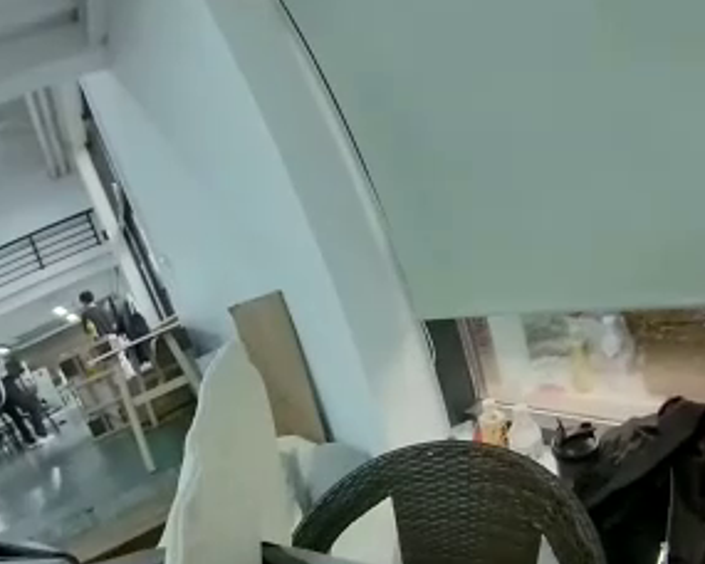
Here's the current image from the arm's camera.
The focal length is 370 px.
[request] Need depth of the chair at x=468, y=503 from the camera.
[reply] 59.2 centimetres
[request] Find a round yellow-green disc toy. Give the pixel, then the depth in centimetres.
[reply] Not in frame
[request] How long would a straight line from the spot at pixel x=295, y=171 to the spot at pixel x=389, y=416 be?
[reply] 73.9 centimetres
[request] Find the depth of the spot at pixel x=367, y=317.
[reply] 106.6 centimetres
